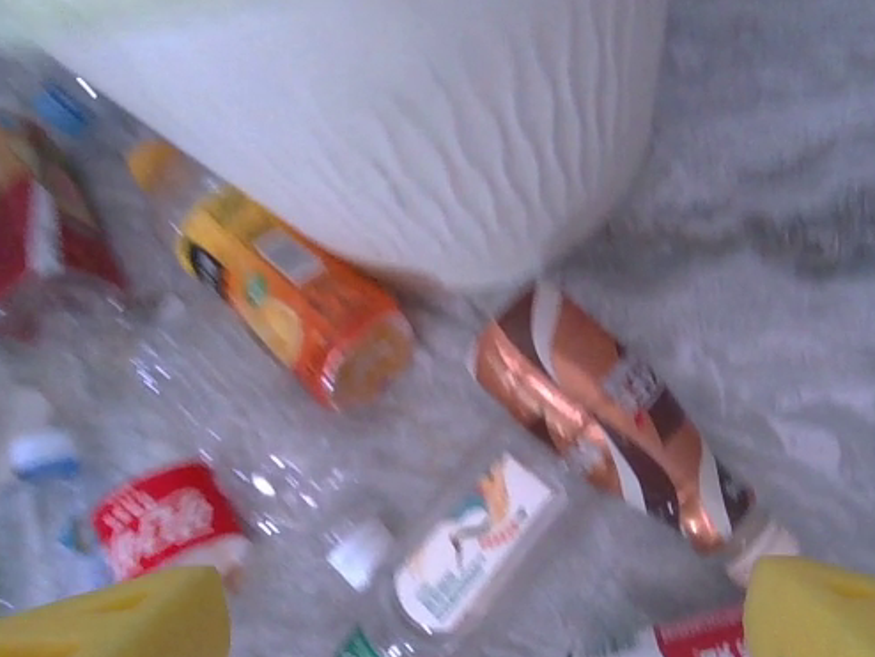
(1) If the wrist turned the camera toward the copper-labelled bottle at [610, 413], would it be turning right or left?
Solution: right
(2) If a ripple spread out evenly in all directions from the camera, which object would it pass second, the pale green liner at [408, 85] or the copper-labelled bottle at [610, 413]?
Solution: the copper-labelled bottle
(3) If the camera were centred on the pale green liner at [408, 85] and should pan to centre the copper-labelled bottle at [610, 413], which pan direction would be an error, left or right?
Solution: left
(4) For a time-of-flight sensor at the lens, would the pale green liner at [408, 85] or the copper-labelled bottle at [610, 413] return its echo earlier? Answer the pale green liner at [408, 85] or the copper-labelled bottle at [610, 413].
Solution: the pale green liner
